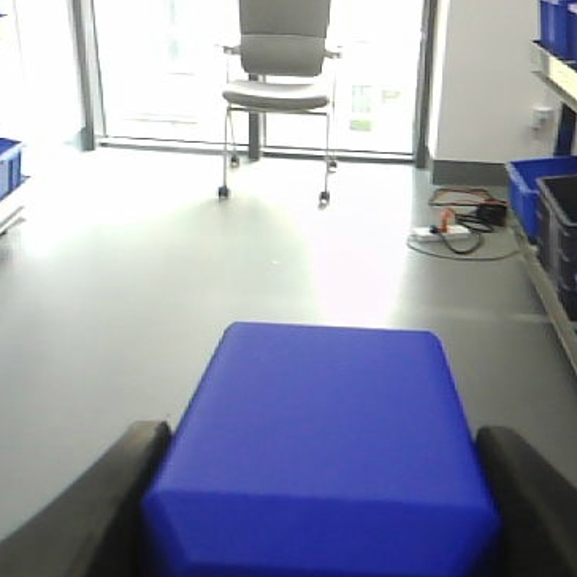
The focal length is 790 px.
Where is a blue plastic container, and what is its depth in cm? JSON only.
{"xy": [320, 522], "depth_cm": 9.2}
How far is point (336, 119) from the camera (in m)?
3.952
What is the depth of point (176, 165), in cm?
380.0
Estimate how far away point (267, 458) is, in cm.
10.1
